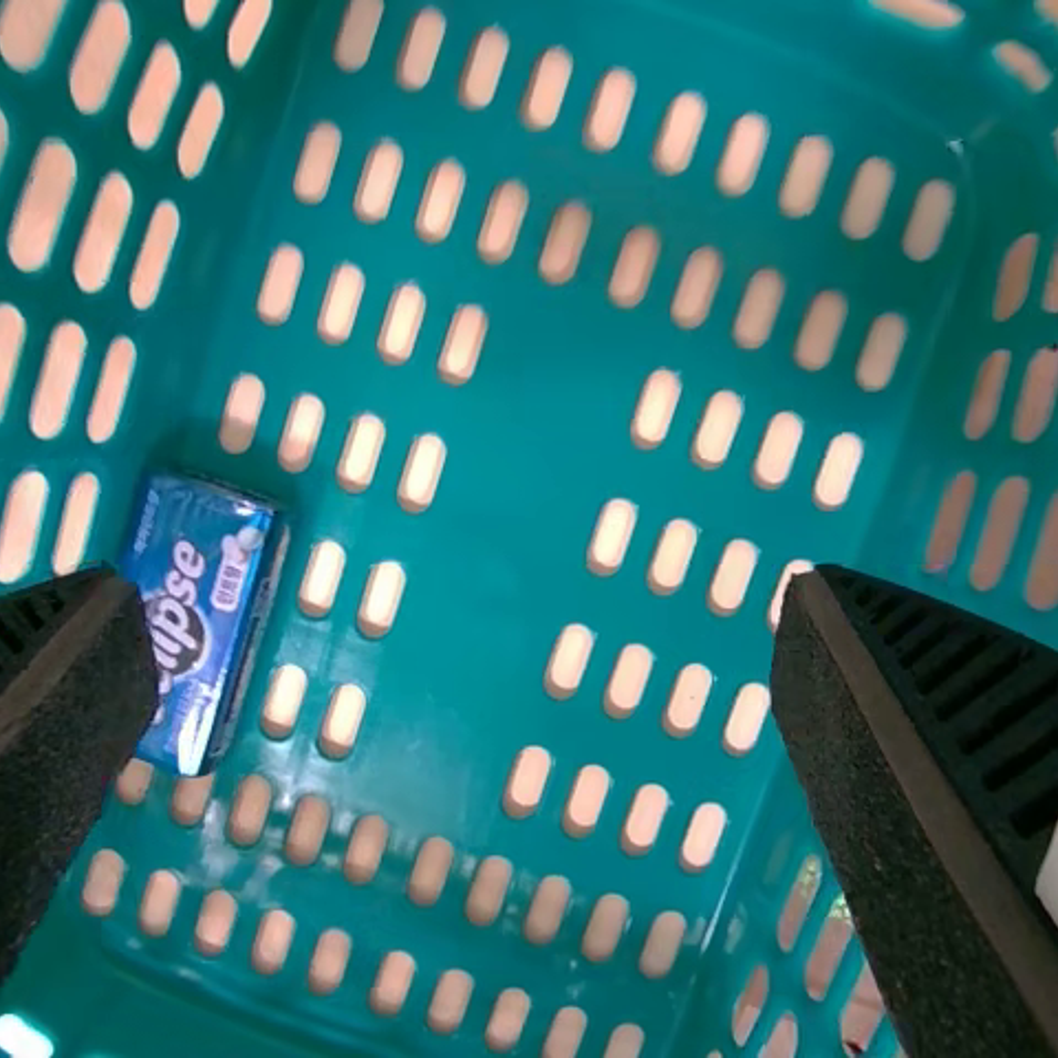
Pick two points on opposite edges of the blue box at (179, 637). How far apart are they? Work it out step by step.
Physical size ≈ 7.7 cm
Opposite edges: (145, 759), (223, 486)
Apparent size = √((223 - 145)² + (759 - 486)²) = 284 px
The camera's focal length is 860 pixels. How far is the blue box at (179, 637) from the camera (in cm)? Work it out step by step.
Distance from the camera = focal length × physical size / apparent size = 860 × 7.7 / 284 = 23.3 cm
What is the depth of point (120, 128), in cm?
18.2
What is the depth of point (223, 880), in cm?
25.3
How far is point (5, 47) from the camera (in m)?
0.15
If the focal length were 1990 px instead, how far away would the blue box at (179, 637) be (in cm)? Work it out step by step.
Distance from the camera = focal length × physical size / apparent size = 1990 × 7.7 / 284 = 54.0 cm
